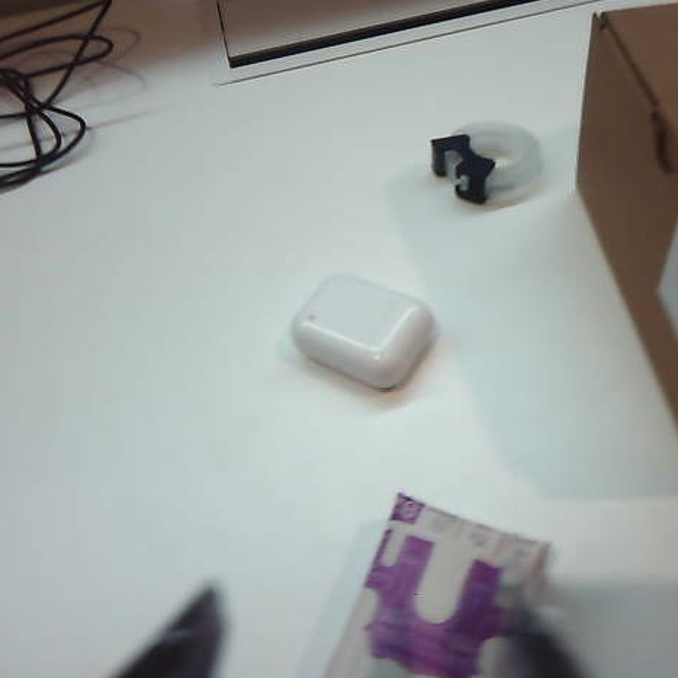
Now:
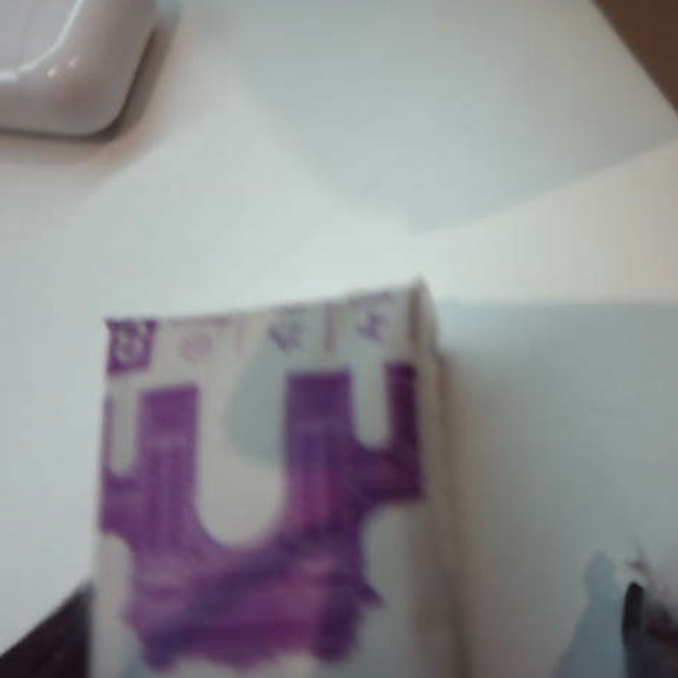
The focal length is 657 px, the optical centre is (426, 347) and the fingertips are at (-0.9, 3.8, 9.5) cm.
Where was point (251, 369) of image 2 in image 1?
[458, 549]
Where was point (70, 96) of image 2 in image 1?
[383, 372]
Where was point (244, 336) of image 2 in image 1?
[461, 531]
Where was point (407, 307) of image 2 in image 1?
[539, 553]
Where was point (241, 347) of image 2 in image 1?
[458, 535]
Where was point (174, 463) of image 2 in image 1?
[412, 573]
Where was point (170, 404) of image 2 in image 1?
[419, 545]
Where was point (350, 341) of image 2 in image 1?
[506, 552]
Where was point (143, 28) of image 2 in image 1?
[423, 343]
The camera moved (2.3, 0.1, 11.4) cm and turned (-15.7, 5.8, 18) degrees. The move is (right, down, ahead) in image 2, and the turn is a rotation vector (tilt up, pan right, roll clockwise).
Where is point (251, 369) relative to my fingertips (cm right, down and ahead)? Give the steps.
In image 1: (458, 549)
Lens distortion: small
Corrected for the turn = (458, 549) rotated by (15.7, -5.8, -18) degrees = (423, 357)
Parallax in x = 423 - 251 = 172 px
Pixels from centre = 423 - 426 = -3 px
Depth = (focal length * move right - pixels from centre * move ahead) / parallax = (657 * 2.3 - (-3) * 11.4) / 172 = (1511.1 - (-34.2)) / 172 = 1545.3 / 172 = 9.0 cm
Right of the camera = (x - centre x) * depth / focal length = (251 - 426) * 9.0 / 657 = -2.4 cm
Down from the camera = (y - centre y) * depth / focal length = (369 - 347) * 9.0 / 657 = 0.3 cm
From the fingertips = (right, down, depth) - fingertips = (-2.4, 0.3, 9.0) - (-0.9, 3.8, 9.5) = (-1.5, -3.5, -0.5) cm
Between the fingers? no
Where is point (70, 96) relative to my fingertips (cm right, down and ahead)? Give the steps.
In image 1: (383, 372)
Lens distortion: small
Corrected for the turn = (383, 372) rotated by (15.7, -5.8, -18) degrees = (296, 215)
Parallax in x = 296 - 70 = 226 px
Pixels from centre = 296 - 426 = -130 px
Depth = (focal length * move right - pixels from centre * move ahead) / parallax = (657 * 2.3 - (-130) * 11.4) / 226 = (1511.1 - (-1482)) / 226 = 2993.1 / 226 = 13.2 cm
Right of the camera = (x - centre x) * depth / focal length = (70 - 426) * 13.2 / 657 = -7.2 cm
Down from the camera = (y - centre y) * depth / focal length = (96 - 347) * 13.2 / 657 = -5.0 cm
From the fingertips = (right, down, depth) - fingertips = (-7.2, -5.0, 13.2) - (-0.9, 3.8, 9.5) = (-6.3, -8.8, 3.7) cm
Between the fingers? no
